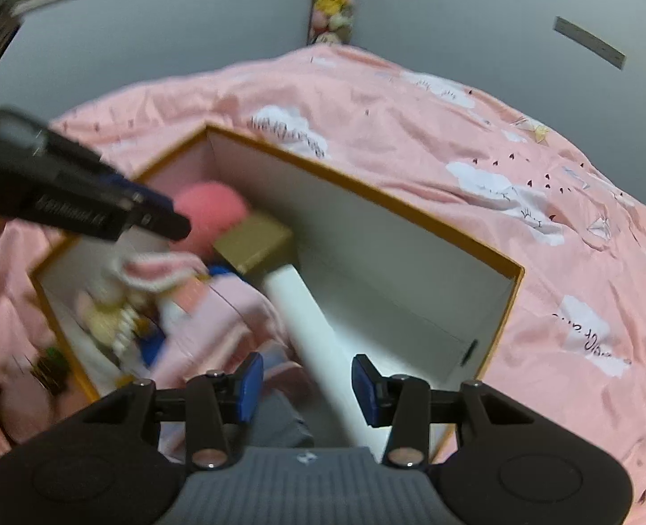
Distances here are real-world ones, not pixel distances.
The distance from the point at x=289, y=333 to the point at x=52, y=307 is 7 inches.
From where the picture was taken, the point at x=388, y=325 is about 11 inches away.
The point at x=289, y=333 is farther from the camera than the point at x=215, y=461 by 7 inches.
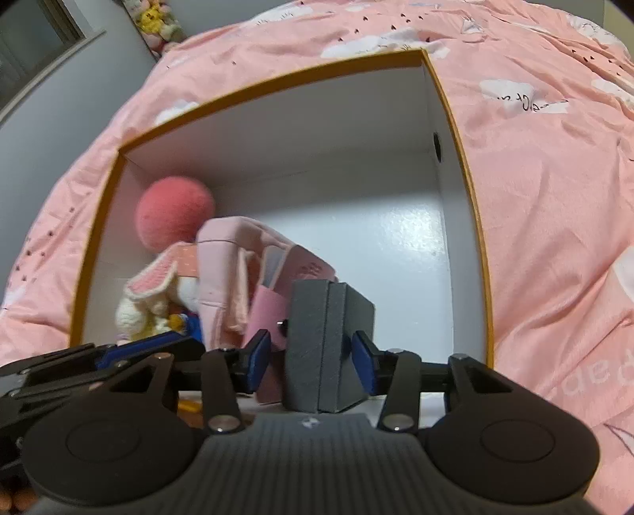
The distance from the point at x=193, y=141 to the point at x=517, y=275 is 11 inches.
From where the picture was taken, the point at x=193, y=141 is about 9 inches away.
